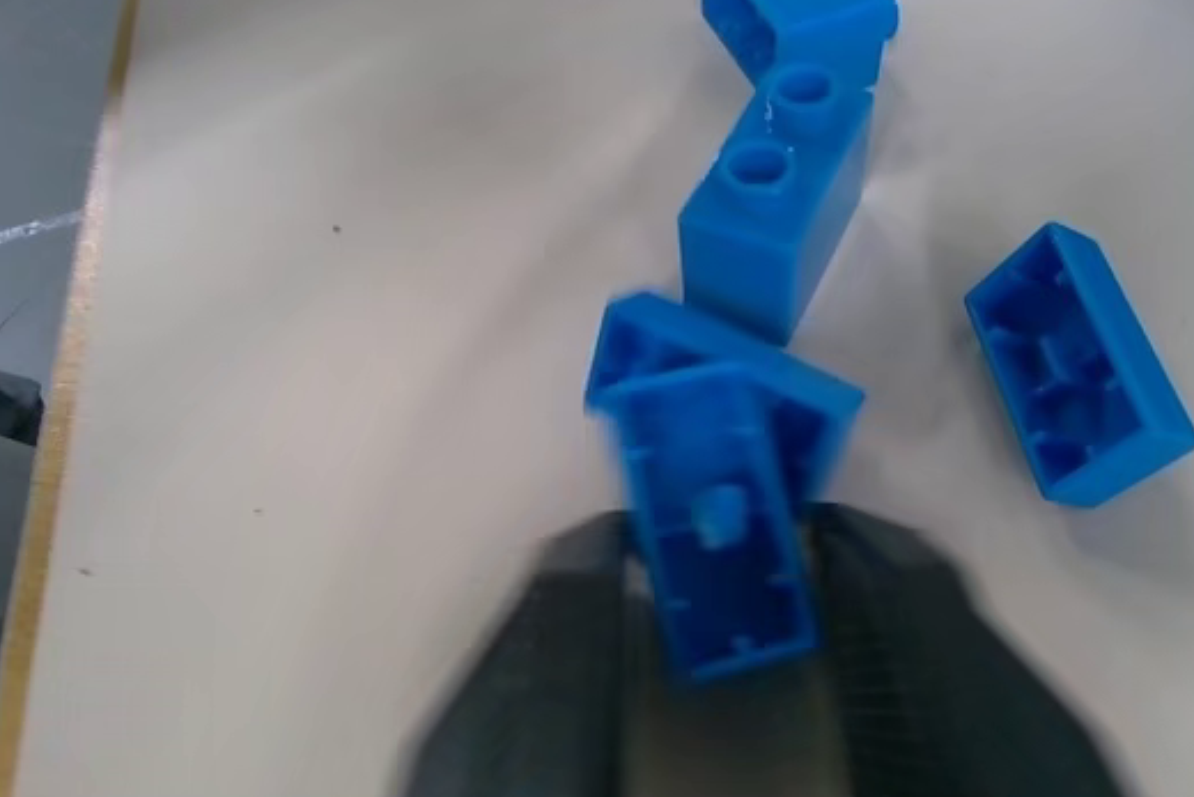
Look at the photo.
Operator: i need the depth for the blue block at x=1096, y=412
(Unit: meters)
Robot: Approx. 0.102 meters.
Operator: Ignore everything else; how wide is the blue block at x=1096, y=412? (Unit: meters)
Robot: Approx. 0.017 meters.
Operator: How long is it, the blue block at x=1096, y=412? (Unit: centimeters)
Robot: Approx. 3.2 centimeters.
